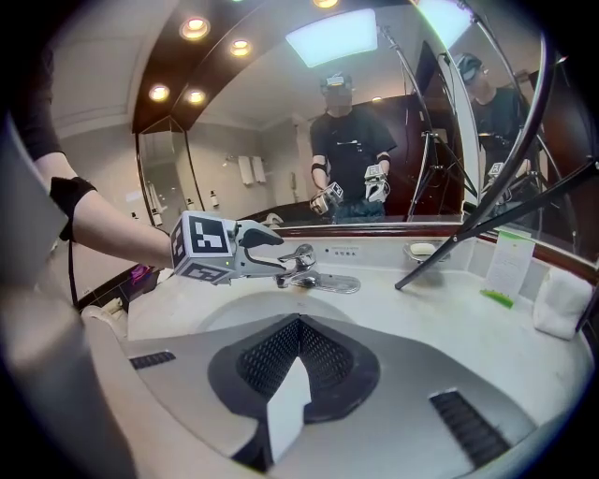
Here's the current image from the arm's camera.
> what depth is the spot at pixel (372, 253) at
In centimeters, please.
About 37.1 cm.
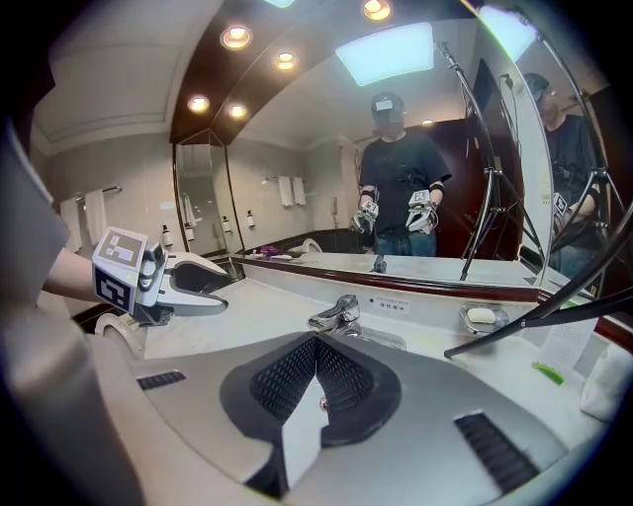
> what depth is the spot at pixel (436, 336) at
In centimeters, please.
About 27.4 cm.
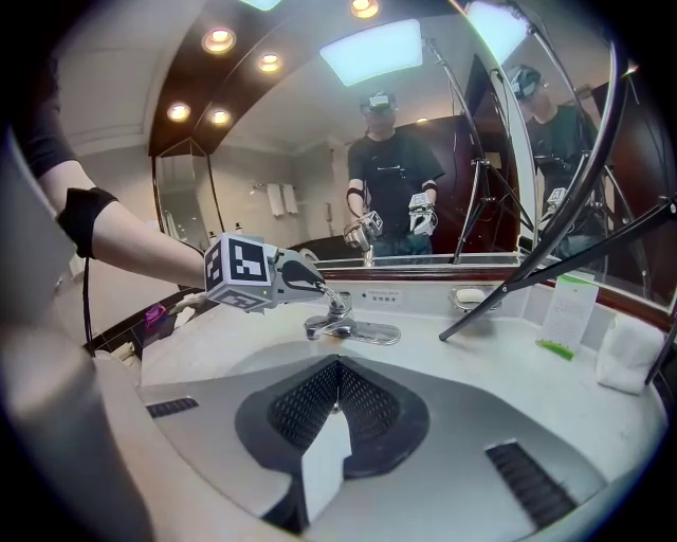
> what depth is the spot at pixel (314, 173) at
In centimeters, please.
About 180.2 cm.
